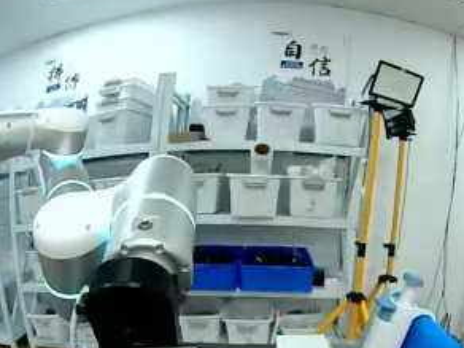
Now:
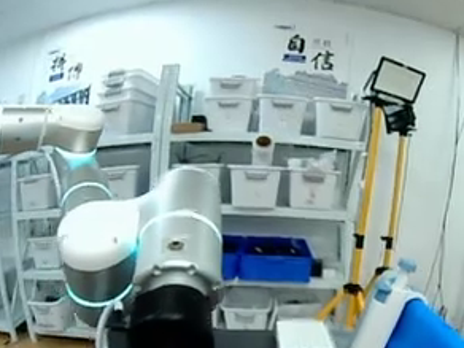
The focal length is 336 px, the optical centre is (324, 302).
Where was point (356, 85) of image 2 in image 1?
[354, 89]
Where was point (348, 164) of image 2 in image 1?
[348, 170]
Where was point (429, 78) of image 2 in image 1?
[428, 81]
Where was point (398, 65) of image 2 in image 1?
[396, 69]
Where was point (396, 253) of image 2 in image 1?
[399, 261]
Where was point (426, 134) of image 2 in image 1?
[426, 138]
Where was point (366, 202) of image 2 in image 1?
[367, 209]
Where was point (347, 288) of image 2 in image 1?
[350, 297]
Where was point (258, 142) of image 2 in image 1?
[256, 150]
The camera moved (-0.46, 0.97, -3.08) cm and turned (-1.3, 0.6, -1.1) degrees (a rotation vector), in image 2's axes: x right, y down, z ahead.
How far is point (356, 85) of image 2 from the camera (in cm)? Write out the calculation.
Same point in image 1: (354, 89)
Lens distortion: too large to triangulate
Estimated depth ≈ 206.5 cm
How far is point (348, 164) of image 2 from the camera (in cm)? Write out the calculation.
Same point in image 1: (348, 170)
Lens distortion: too large to triangulate
Estimated depth ≈ 218.3 cm
